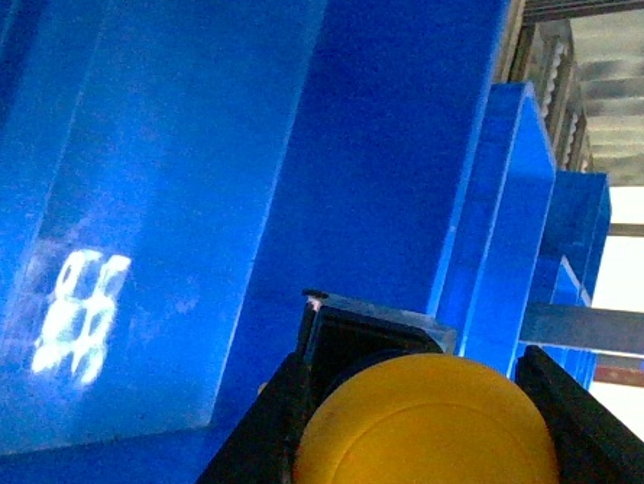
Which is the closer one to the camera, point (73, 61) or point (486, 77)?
point (73, 61)

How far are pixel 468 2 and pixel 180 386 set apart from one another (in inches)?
15.51

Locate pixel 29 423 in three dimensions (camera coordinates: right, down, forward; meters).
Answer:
(-0.172, 0.107, 0.346)

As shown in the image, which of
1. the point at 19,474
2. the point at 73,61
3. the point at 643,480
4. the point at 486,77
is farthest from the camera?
the point at 486,77

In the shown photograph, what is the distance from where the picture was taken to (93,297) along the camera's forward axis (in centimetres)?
37.1

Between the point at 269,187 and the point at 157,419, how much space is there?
21.2cm

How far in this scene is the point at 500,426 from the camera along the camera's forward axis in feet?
0.250

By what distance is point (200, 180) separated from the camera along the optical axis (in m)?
0.437

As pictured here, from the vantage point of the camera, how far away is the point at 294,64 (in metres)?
0.523

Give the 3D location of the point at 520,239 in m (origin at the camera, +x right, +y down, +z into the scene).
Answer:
(0.300, -0.003, 0.861)

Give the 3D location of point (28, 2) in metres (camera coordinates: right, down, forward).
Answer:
(-0.074, -0.060, 0.148)

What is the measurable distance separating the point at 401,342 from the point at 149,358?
338 millimetres

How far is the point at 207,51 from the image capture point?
1.392 ft

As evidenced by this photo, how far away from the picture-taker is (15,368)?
33.3 cm

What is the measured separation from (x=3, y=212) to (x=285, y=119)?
1.291ft

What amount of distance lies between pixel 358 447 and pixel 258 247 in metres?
0.441

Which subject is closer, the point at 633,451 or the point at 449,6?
the point at 633,451

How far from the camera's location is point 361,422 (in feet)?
0.249

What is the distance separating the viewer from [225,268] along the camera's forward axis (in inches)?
18.75

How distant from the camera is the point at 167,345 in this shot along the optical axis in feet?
1.419

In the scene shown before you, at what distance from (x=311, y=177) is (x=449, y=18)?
0.591ft

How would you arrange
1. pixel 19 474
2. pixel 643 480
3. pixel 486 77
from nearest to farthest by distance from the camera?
pixel 643 480
pixel 19 474
pixel 486 77

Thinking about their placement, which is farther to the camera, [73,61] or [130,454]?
[130,454]
